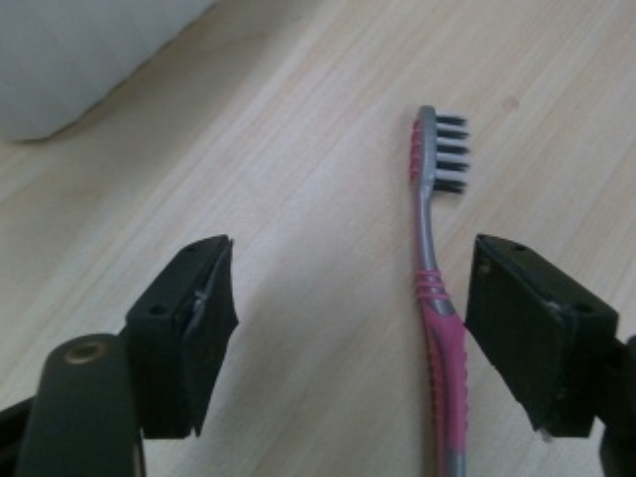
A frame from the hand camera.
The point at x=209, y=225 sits 0.140 m from the camera.
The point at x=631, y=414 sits 0.062 m from the camera.
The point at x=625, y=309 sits 0.143 m from the camera.
